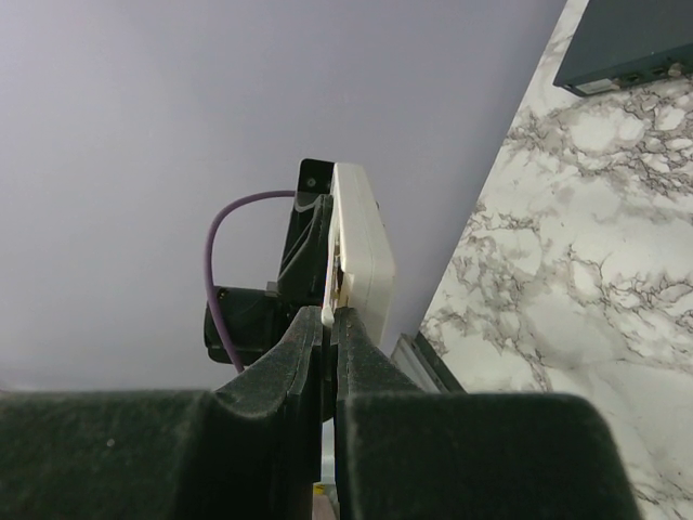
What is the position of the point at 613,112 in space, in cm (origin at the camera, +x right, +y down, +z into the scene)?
(29.0, -16.5, 46.2)

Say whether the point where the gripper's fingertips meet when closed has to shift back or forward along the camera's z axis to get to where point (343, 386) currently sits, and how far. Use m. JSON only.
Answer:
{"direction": "back", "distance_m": 0.070}

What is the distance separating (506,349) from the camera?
0.50 metres

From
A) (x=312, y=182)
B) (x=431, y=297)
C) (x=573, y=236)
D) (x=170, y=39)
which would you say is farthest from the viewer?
(x=431, y=297)

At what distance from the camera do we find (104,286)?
68.5cm

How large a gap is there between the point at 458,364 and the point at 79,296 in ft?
1.98

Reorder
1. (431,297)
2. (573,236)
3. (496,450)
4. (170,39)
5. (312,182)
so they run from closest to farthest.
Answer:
(496,450), (312,182), (573,236), (170,39), (431,297)

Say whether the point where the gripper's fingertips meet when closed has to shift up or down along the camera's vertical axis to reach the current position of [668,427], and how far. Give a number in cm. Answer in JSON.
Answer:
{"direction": "down", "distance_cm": 10.1}

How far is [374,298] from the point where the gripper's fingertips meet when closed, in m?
0.02

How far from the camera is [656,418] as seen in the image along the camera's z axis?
0.32 meters

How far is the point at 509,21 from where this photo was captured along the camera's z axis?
2.187 ft

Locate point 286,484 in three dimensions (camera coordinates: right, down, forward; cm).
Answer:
(-0.9, 3.2, 6.1)

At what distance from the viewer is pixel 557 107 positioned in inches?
22.13

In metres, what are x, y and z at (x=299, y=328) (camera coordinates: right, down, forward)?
(-0.014, 0.018, 0.118)

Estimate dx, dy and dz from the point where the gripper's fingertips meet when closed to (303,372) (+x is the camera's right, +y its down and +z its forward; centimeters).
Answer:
(-0.3, 0.3, -6.1)

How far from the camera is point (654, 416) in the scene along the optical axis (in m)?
0.32

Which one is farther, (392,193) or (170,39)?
(392,193)

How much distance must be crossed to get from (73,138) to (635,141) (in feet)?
2.36

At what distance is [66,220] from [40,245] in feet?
0.19

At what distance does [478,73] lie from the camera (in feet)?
2.23

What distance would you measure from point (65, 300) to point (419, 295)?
1.948ft

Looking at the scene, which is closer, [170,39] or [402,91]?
[170,39]

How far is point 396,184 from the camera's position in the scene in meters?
0.71

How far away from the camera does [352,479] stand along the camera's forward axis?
31 millimetres

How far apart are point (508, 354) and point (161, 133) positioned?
572mm

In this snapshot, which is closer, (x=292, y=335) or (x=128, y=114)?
(x=292, y=335)

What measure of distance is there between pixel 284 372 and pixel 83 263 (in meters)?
0.71
